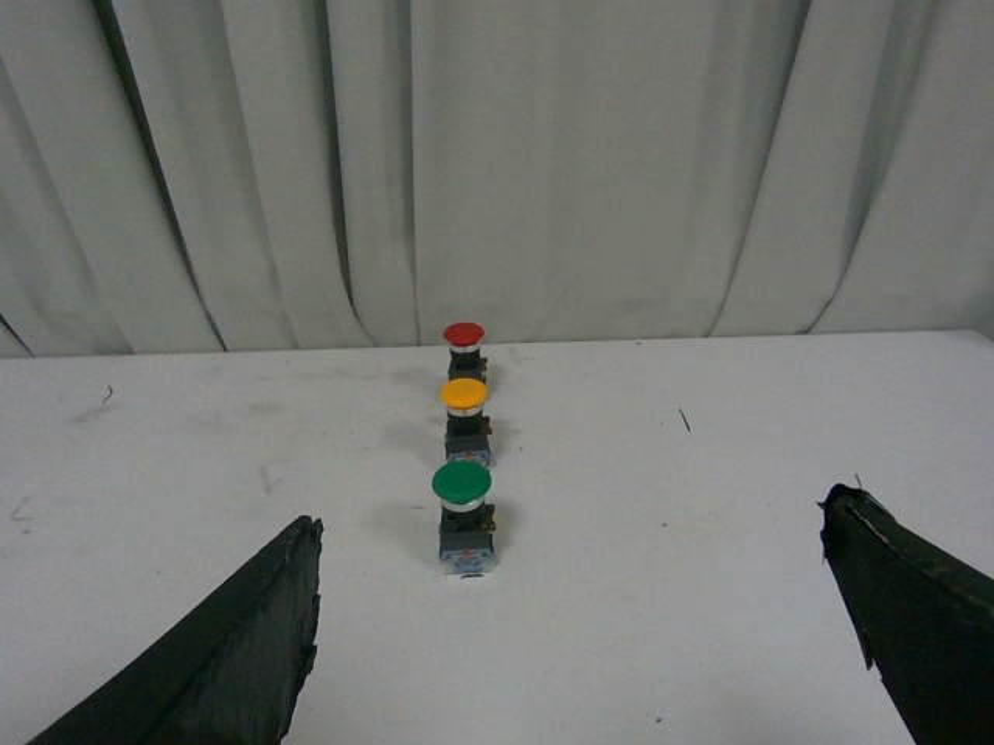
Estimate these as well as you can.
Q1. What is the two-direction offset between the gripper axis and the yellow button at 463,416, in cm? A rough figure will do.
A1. left: 4 cm, then down: 20 cm

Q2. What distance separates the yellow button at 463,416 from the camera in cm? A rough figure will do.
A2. around 48 cm

